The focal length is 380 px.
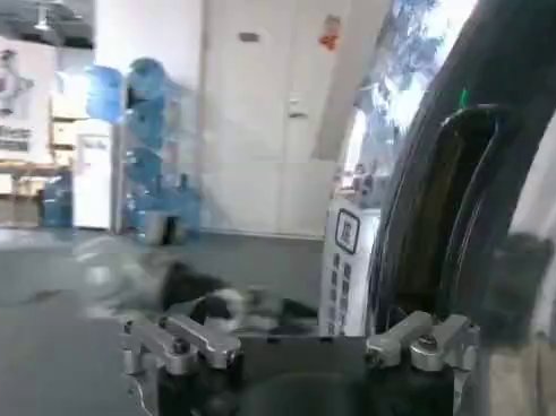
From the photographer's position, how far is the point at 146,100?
3080 mm

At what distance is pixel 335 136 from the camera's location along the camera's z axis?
4.910 ft

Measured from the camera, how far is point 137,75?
9.917 ft

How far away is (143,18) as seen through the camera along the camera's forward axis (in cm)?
350.9

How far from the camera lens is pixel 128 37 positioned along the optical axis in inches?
138.37

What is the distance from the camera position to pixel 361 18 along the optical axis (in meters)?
1.37

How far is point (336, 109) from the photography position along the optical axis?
1463 mm

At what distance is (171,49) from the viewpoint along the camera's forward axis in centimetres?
356.5
